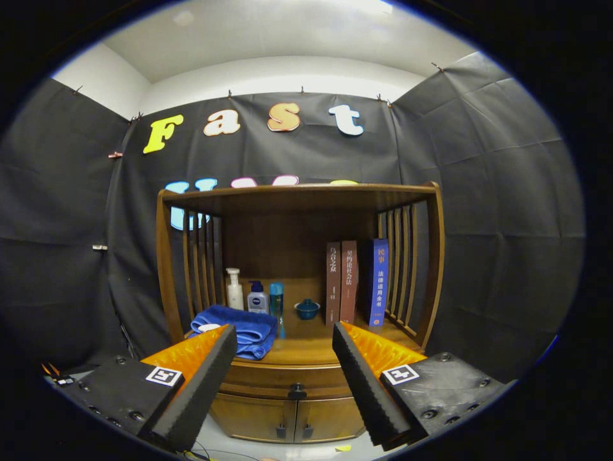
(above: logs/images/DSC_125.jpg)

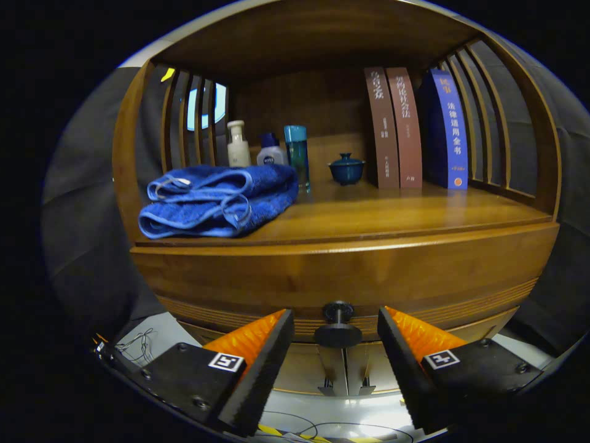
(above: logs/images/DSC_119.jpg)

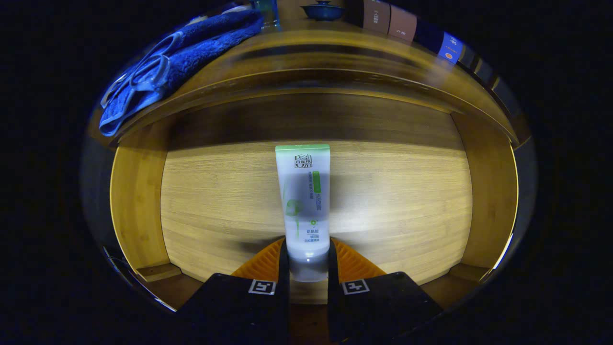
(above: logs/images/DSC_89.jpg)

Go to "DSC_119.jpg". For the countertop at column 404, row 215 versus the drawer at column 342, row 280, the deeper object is the countertop.
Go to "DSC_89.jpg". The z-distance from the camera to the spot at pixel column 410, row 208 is 157 millimeters.
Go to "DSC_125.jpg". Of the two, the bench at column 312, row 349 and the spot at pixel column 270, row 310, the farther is the spot at pixel column 270, row 310.
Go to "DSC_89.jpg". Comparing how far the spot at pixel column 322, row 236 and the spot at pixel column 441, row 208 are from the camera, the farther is the spot at pixel column 441, row 208.
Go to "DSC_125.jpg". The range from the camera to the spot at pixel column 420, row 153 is 1103 millimeters.
